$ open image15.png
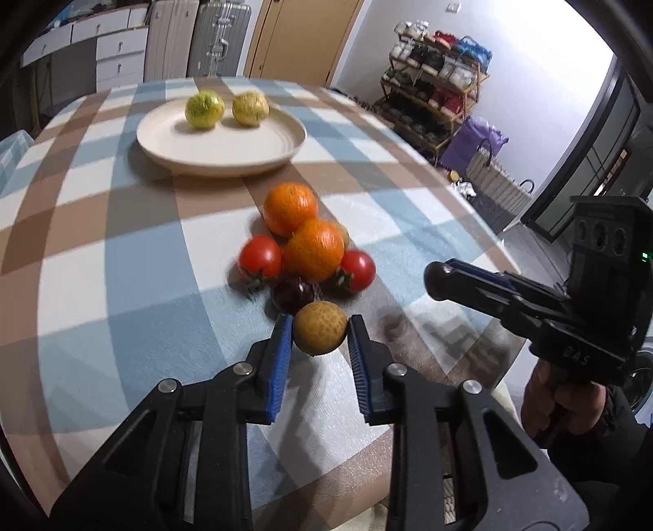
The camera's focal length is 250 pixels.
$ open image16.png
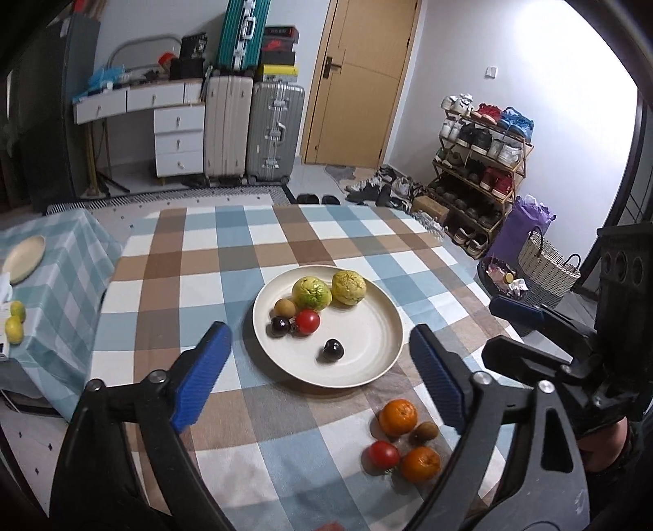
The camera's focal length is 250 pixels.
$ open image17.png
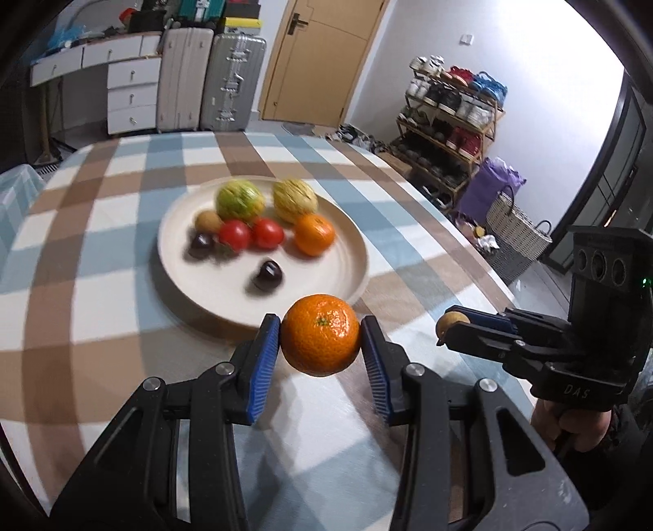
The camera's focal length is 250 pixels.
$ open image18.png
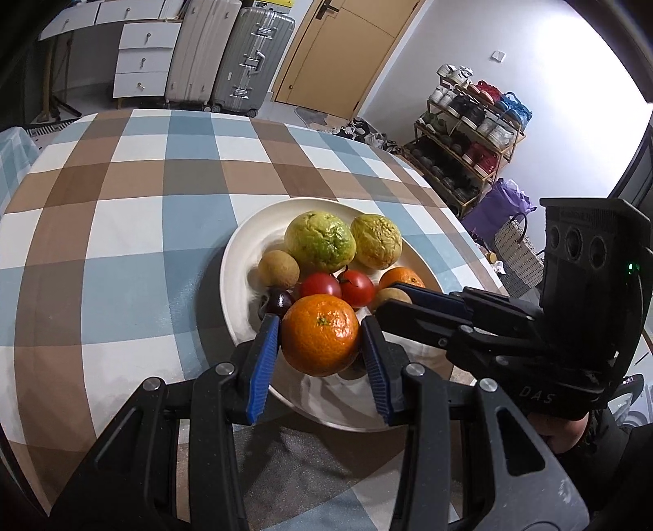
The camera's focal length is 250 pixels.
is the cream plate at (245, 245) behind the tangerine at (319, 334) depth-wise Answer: Yes
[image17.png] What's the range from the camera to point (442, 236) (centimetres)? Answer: 40 cm
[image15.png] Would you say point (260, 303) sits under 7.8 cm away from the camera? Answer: No
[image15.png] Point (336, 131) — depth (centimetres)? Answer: 38 cm
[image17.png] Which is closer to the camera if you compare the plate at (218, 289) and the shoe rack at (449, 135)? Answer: The plate
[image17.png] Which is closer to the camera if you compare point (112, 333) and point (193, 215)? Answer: Point (112, 333)
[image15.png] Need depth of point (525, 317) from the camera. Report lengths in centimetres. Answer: 10 cm
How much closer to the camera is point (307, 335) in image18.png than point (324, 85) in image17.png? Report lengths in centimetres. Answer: 206 cm
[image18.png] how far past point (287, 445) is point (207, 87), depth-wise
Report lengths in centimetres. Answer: 108 cm
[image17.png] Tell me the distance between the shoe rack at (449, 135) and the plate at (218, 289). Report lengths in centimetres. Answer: 181 cm
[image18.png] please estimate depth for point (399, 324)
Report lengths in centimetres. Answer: 13 cm
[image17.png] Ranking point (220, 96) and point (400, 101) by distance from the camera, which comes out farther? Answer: Point (400, 101)
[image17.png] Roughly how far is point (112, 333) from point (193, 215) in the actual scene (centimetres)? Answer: 15 cm
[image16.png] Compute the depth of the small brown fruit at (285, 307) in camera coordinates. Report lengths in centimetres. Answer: 32 cm
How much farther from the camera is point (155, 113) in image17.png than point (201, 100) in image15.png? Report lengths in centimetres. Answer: 96 cm
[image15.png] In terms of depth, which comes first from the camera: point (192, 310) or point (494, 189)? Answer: Point (192, 310)
